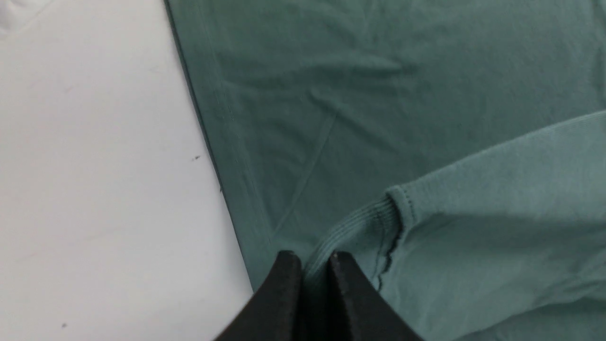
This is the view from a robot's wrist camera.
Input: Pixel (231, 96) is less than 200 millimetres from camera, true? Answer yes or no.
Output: no
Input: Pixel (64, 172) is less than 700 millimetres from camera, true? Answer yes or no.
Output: yes
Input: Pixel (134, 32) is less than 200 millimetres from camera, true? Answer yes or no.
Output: no
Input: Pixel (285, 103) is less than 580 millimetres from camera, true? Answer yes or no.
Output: yes
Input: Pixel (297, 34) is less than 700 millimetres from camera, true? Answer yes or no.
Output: yes
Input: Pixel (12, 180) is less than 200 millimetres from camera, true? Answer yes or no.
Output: no
